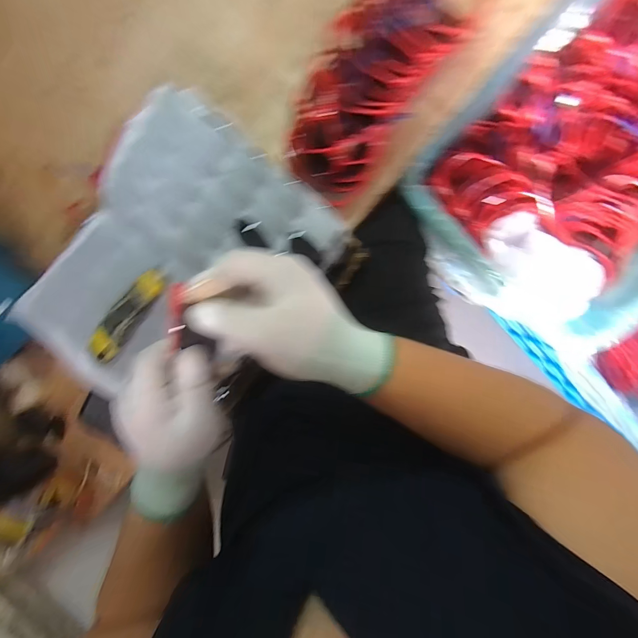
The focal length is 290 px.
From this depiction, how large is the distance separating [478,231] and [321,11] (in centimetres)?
43.8

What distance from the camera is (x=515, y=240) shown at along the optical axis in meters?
0.57

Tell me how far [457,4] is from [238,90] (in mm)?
331

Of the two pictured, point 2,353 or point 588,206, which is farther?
point 588,206

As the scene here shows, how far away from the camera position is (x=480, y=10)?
0.41 meters

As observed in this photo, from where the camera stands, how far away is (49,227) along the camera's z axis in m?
0.51

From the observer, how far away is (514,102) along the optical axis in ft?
1.99

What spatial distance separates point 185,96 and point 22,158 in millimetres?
432

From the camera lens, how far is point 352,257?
0.43m

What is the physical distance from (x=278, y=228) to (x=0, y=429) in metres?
0.64

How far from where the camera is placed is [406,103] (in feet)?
1.27

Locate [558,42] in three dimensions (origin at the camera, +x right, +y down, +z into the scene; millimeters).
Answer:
(499, -575, 606)

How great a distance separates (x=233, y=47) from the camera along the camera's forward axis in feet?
1.50

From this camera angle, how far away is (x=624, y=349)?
108.6cm

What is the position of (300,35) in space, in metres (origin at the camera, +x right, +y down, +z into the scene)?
(-0.028, -0.441, 0.453)

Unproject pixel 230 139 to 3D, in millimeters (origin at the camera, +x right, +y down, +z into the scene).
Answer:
(-111, -226, 367)

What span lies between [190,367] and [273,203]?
0.792 ft

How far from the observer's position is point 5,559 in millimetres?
431

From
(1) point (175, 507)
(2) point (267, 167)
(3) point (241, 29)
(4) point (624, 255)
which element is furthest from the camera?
(4) point (624, 255)

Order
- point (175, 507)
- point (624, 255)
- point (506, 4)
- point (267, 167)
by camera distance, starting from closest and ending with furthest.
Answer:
point (175, 507), point (267, 167), point (506, 4), point (624, 255)

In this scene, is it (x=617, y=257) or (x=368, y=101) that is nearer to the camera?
(x=368, y=101)

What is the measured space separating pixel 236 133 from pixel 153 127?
97mm
